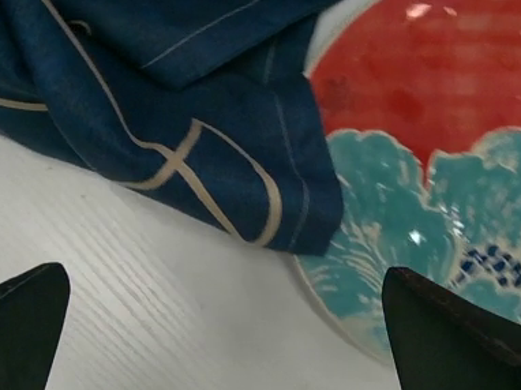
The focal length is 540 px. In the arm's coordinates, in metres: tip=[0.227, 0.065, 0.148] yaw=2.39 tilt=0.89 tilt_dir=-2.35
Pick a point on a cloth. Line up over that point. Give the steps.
Cloth: at (120, 26)
Where the gripper would land: (224, 250)
Gap right in the image ≈ -0.052 m
Gap up in the image ≈ 0.111 m
Image right, in the arm's axes = (cos(yaw), sin(yaw)) = (cos(2.39), sin(2.39)) = (-0.731, 0.683)
Image up, in the arm's axes = (-sin(yaw), cos(yaw)) = (-0.683, -0.731)
Move = gap right · image right + gap up · image up = -0.052 · (-0.731, 0.683) + 0.111 · (-0.683, -0.731) = (-0.038, -0.117) m
Target = tip + move = (0.227, 0.065) + (-0.038, -0.117) = (0.189, -0.052) m
Distance to move = √((-0.038)² + (-0.117)²) = 0.123 m
Lined up already (within 0.02 m)? 0.123 ≥ 0.02, so no
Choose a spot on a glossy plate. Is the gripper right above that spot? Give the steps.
Glossy plate: at (502, 111)
Where the gripper would land: (224, 250)
Gap right in the image ≈ 0.143 m
Gap up in the image ≈ 0.073 m
Image right, in the arm's axes = (cos(yaw), sin(yaw)) = (cos(2.39), sin(2.39)) = (-0.731, 0.683)
Image up, in the arm's axes = (-sin(yaw), cos(yaw)) = (-0.683, -0.731)
Move = gap right · image right + gap up · image up = 0.143 · (-0.731, 0.683) + 0.073 · (-0.683, -0.731) = (-0.154, 0.044) m
Target = tip + move = (0.227, 0.065) + (-0.154, 0.044) = (0.073, 0.109) m
Distance to move = √((-0.154)² + 0.044²) = 0.160 m
Lined up (within 0.02 m)? 0.160 ≥ 0.02, so no
